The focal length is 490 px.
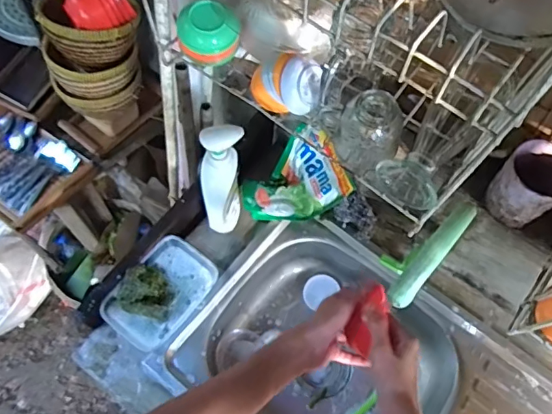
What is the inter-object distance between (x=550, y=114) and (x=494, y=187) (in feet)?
0.371

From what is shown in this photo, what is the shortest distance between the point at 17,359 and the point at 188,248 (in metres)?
1.127

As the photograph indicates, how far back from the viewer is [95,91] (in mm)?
1057

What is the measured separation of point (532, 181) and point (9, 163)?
1.118 metres

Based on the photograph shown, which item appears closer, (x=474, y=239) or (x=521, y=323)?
(x=521, y=323)

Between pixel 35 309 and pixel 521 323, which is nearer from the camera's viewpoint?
pixel 521 323

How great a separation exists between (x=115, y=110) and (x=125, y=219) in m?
0.364

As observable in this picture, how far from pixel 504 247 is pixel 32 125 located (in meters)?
1.083

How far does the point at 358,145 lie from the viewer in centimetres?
57.2

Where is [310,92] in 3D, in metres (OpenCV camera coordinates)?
(0.042, -0.137, 0.589)

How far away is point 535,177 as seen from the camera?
0.652m

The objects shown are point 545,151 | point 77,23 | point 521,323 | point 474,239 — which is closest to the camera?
point 521,323

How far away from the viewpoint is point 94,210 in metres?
1.329

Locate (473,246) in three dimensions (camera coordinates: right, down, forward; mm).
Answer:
(318, 65, 777)

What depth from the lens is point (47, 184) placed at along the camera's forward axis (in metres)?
1.148

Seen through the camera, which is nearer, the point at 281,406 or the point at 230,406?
the point at 230,406

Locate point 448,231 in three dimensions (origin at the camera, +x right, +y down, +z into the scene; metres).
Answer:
(0.192, 0.028, 0.536)

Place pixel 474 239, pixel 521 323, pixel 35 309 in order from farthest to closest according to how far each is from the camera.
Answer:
pixel 35 309 > pixel 474 239 > pixel 521 323

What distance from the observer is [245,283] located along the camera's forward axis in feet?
2.770

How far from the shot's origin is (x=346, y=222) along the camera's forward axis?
2.820ft

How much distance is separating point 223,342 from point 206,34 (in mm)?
517

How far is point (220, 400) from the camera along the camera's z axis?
0.478 metres

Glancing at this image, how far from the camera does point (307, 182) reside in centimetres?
84.8
